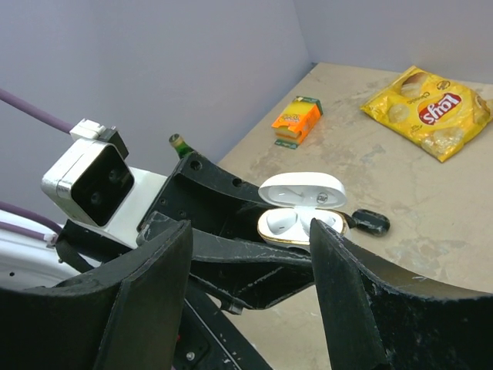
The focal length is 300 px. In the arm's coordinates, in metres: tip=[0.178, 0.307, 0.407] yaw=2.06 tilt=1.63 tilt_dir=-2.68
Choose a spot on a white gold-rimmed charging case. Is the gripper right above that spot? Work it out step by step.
White gold-rimmed charging case: pixel (312, 193)
Going straight down, the gripper lands at: (276, 261)
Offset right in the image ≈ 0.030 m
Offset up in the image ≈ 0.027 m
Image right, in the arm's axes = (cos(yaw), sin(yaw)) = (cos(2.06), sin(2.06)) = (-0.470, 0.883)
Image up, in the arm's axes = (-sin(yaw), cos(yaw)) = (-0.883, -0.470)
Move = offset right × image right + offset up × image up = 0.030 × (-0.470, 0.883) + 0.027 × (-0.883, -0.470) = (-0.038, 0.014) m
New position = tip + move = (0.178, 0.307) + (-0.038, 0.014) = (0.140, 0.321) m
Length of the move = √((-0.038)² + 0.014²) = 0.040 m
Lined up (within 0.02 m)? 0.040 ≥ 0.02, so no
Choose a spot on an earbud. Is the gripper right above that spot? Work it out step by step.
Earbud: pixel (281, 220)
Going straight down, the gripper lands at: (276, 261)
Offset right in the image ≈ 0.009 m
Offset up in the image ≈ 0.018 m
Image right, in the arm's axes = (cos(yaw), sin(yaw)) = (cos(2.06), sin(2.06)) = (-0.470, 0.883)
Image up, in the arm's axes = (-sin(yaw), cos(yaw)) = (-0.883, -0.470)
Move = offset right × image right + offset up × image up = 0.009 × (-0.470, 0.883) + 0.018 × (-0.883, -0.470) = (-0.020, -0.001) m
New position = tip + move = (0.178, 0.307) + (-0.020, -0.001) = (0.158, 0.306) m
Length of the move = √((-0.020)² + (-0.001)²) = 0.02002 m
Lined up (within 0.02 m)? 0.02002 ≥ 0.02, so no
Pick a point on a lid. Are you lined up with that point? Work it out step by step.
Lid: pixel (293, 189)
Going straight down, the gripper lands at: (276, 261)
Offset right in the image ≈ 0.021 m
Offset up in the image ≈ 0.031 m
Image right, in the arm's axes = (cos(yaw), sin(yaw)) = (cos(2.06), sin(2.06)) = (-0.470, 0.883)
Image up, in the arm's axes = (-sin(yaw), cos(yaw)) = (-0.883, -0.470)
Move = offset right × image right + offset up × image up = 0.021 × (-0.470, 0.883) + 0.031 × (-0.883, -0.470) = (-0.037, 0.004) m
New position = tip + move = (0.178, 0.307) + (-0.037, 0.004) = (0.141, 0.311) m
Length of the move = √((-0.037)² + 0.004²) = 0.037 m
Lined up (within 0.02 m)? 0.037 ≥ 0.02, so no
